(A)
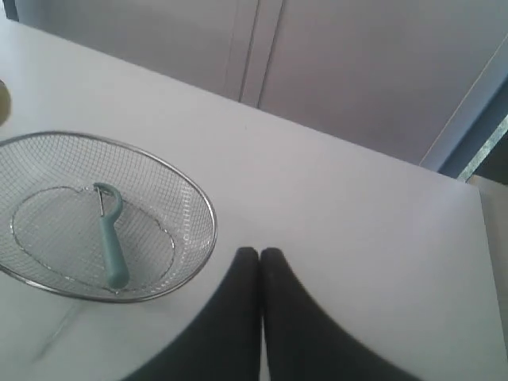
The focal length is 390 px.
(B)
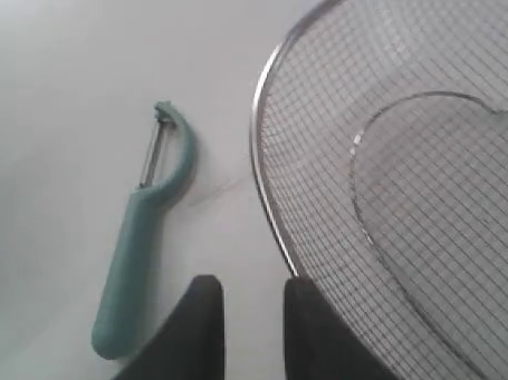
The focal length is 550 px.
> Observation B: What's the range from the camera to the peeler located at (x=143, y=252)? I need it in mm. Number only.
336
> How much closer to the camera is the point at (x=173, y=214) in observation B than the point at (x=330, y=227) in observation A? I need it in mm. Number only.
263
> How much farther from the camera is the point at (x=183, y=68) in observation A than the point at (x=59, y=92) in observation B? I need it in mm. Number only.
628
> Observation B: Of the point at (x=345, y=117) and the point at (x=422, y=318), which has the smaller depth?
point at (x=422, y=318)
